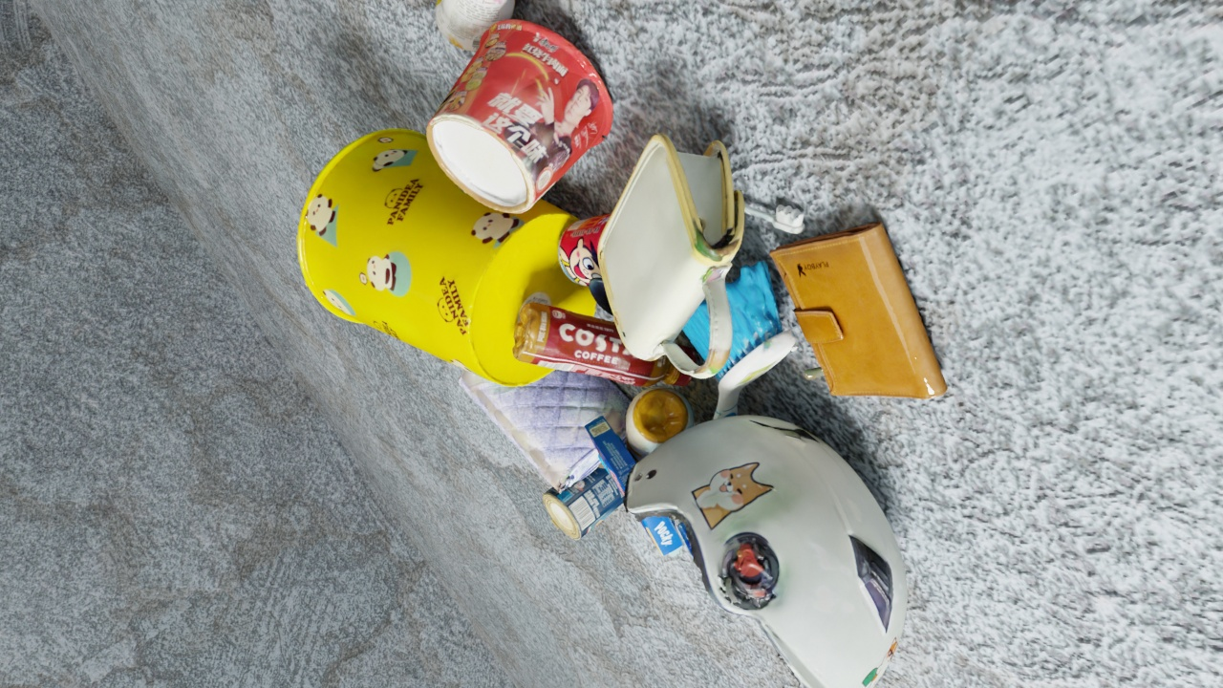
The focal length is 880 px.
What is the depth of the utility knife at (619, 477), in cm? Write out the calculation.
Opposite edges: (597, 432), (673, 552)
Real size across the view ≈ 17.1 cm
Apparent size = √((673 - 597)² + (552 - 432)²) = 142 px
Distance from the camera = focal length × real size / apparent size = 880 × 17.1 / 142 = 106.0 cm
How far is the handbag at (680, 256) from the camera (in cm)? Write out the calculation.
Opposite edges: (717, 141), (689, 376)
Real size across the view ≈ 18.1 cm
Apparent size = √((717 - 689)² + (376 - 141)²) = 237 px
Distance from the camera = focal length × real size / apparent size = 880 × 18.1 / 237 = 67.2 cm
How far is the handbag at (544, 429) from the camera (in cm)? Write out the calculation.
Opposite edges: (473, 400), (628, 400)
Real size across the view ≈ 18.5 cm
Apparent size = 628 - 473 = 155 px
Distance from the camera = focal length × real size / apparent size = 880 × 18.5 / 155 = 105.0 cm
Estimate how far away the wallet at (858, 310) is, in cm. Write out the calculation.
Opposite edges: (825, 234), (891, 396)
Real size across the view ≈ 13.0 cm
Apparent size = √((891 - 825)² + (396 - 234)²) = 175 px
Distance from the camera = focal length × real size / apparent size = 880 × 13.0 / 175 = 65.4 cm
